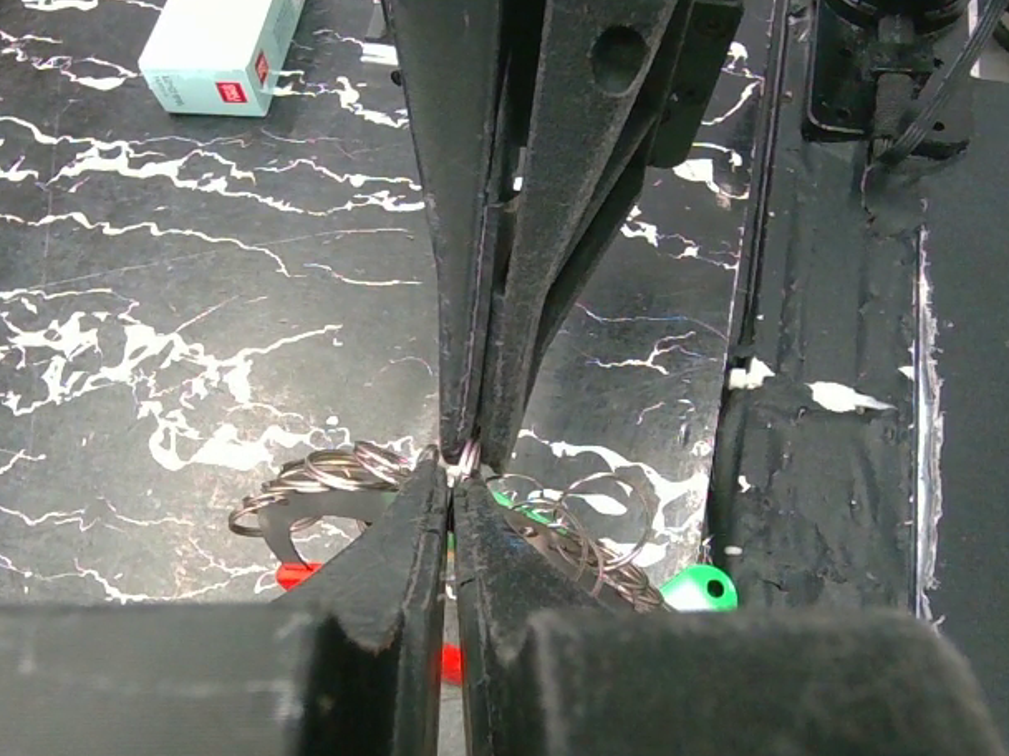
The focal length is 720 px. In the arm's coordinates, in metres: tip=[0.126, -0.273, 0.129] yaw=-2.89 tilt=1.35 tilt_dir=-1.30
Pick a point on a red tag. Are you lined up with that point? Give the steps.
Red tag: at (232, 92)
Going straight down, the gripper lands at: (476, 591)
Error right in the picture ≈ -0.116 m
Error up in the picture ≈ 0.235 m
Picture right, in the arm's axes = (cos(yaw), sin(yaw)) = (cos(-2.89), sin(-2.89)) = (-0.969, -0.249)
Picture up, in the arm's axes = (-sin(yaw), cos(yaw)) = (0.249, -0.969)
Move = error right × picture right + error up × picture up = -0.116 × (-0.969, -0.249) + 0.235 × (0.249, -0.969) = (0.171, -0.199) m
Goal = tip + move = (0.126, -0.273) + (0.171, -0.199) = (0.297, -0.472) m
Length of the move = √(0.171² + (-0.199)²) = 0.262 m
Lined up (within 0.02 m)? 0.262 ≥ 0.02, so no
